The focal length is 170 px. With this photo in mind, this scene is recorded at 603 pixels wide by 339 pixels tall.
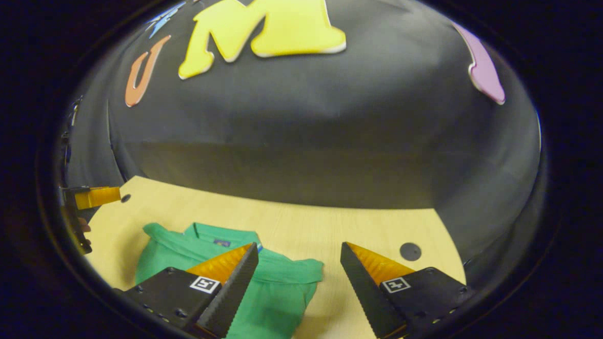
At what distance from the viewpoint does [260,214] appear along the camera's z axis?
33.1cm

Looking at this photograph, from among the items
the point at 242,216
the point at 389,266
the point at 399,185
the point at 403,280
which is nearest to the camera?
the point at 403,280

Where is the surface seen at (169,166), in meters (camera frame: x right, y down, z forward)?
(-0.365, -0.014, 0.346)

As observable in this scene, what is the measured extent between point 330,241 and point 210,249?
0.737 feet

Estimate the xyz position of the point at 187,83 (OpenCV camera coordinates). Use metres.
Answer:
(-0.226, -0.200, 0.223)

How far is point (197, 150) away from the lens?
296 mm

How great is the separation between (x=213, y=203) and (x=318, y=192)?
0.254 metres

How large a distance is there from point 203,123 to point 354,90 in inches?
10.51

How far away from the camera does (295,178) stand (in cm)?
30.9

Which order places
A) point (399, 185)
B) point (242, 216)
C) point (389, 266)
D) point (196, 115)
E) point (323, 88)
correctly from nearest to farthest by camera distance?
point (389, 266)
point (323, 88)
point (196, 115)
point (399, 185)
point (242, 216)

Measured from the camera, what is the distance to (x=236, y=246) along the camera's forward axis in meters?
0.244

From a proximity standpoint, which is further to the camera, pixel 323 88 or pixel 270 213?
pixel 270 213

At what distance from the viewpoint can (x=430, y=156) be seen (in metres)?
0.226

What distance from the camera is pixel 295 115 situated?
0.749ft

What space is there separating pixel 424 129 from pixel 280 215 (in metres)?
0.330

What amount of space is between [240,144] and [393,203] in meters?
0.351

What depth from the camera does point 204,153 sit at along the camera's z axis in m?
0.297

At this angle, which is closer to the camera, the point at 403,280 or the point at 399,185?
the point at 403,280

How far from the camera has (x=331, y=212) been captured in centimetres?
34.1

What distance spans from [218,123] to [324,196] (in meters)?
0.264

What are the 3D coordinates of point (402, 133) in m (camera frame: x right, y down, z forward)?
(0.157, -0.066, 0.214)

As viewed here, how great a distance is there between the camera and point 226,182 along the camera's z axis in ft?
1.135

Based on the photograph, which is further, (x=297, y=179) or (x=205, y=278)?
(x=297, y=179)
